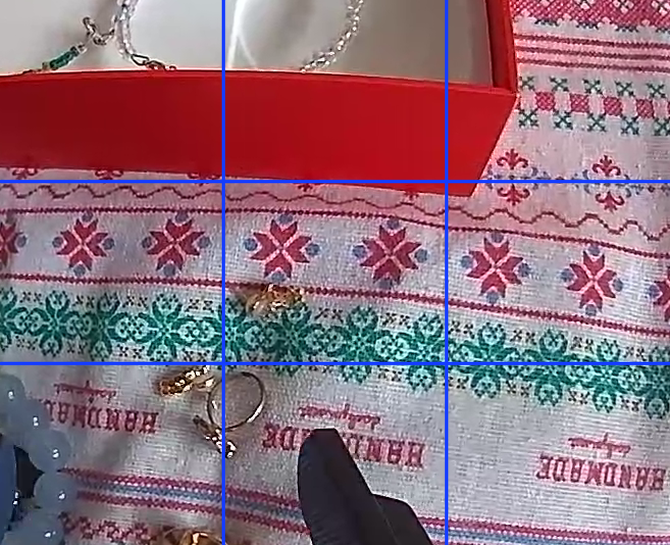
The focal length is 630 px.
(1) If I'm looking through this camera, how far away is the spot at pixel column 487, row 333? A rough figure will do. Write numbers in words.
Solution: Sixteen centimetres
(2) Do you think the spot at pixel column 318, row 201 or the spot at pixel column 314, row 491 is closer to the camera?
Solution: The spot at pixel column 314, row 491
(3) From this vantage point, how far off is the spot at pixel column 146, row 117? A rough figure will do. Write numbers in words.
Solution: Fourteen centimetres
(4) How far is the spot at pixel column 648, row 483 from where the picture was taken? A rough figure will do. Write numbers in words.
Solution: Fifteen centimetres
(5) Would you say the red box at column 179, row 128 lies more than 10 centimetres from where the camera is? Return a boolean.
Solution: True
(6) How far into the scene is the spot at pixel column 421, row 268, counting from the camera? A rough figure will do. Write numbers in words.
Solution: Sixteen centimetres
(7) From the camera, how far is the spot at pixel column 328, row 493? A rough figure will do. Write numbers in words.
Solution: Ten centimetres
